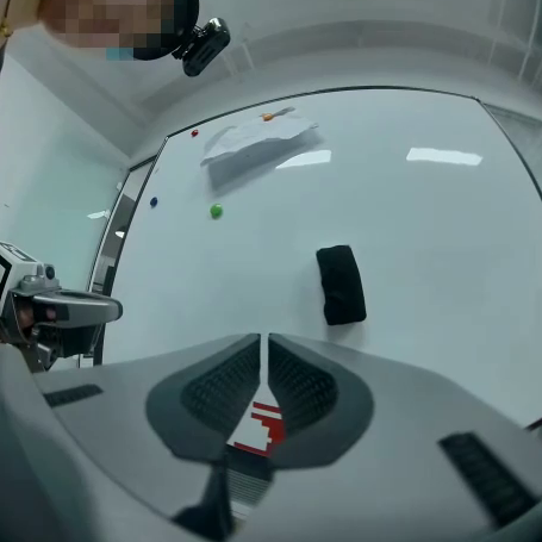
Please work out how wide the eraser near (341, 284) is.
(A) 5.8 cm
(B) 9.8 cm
A
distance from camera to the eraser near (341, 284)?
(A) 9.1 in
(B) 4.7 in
A
